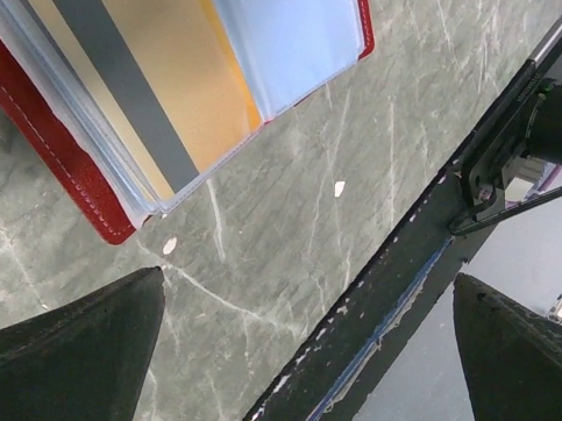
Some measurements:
How far is pixel (64, 213) to pixel (481, 172)? Give it in cm.
Answer: 30.4 cm
Please tell me the depth of pixel (454, 81) as seen from the camera. Give it in cm.
Answer: 32.6 cm
Given 70 cm, is pixel (441, 100) nearer the camera than that? (Y/N)
Answer: Y
Answer this for the image: pixel (64, 213) closer to the camera than pixel (328, 298)? (Y/N)
Answer: Y
ok so pixel (350, 197) and pixel (250, 78), which one is further away from the camera in this shot
Answer: Pixel (350, 197)
Tell me the distance from the viewpoint to pixel (481, 172). Give it in cm.
Answer: 38.0 cm
